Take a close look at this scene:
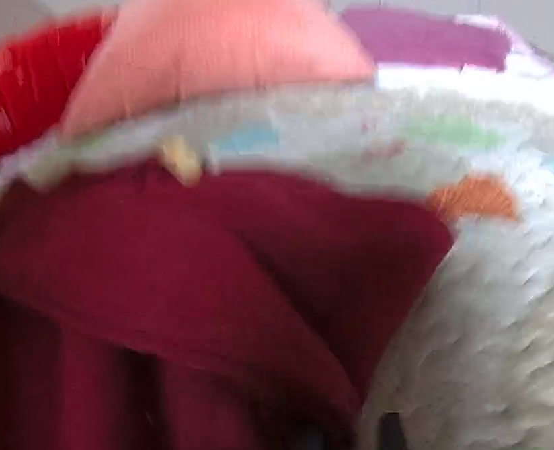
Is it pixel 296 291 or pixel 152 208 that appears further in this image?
pixel 152 208

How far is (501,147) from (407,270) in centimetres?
20.4

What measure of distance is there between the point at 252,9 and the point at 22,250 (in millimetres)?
412

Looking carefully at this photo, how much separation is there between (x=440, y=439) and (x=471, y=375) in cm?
3.3

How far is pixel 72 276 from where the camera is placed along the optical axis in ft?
0.620

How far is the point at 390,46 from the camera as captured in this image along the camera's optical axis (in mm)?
633

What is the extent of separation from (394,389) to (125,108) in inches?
19.34

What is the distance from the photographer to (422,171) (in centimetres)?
28.4

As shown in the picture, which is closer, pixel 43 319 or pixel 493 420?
pixel 493 420

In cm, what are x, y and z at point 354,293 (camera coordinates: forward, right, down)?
(16.8, 3.2, 2.8)

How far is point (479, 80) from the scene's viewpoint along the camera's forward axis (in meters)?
0.508

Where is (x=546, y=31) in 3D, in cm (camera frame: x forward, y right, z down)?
(143.7, 111.9, -95.2)

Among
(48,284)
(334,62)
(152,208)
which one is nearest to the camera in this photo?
(48,284)

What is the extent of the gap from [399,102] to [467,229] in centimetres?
25.2

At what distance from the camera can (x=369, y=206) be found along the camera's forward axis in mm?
211

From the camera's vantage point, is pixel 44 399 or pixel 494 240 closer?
pixel 44 399

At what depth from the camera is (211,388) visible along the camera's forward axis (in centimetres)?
14.5

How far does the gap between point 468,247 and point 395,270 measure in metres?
0.067

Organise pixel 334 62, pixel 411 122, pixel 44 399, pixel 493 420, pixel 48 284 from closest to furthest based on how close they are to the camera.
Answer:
pixel 493 420 < pixel 44 399 < pixel 48 284 < pixel 411 122 < pixel 334 62

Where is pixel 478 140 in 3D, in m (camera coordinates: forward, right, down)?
(0.321, 0.166, -0.079)

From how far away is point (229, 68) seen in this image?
504 mm

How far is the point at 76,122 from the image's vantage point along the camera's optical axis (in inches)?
20.04

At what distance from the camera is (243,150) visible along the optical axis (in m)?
0.370
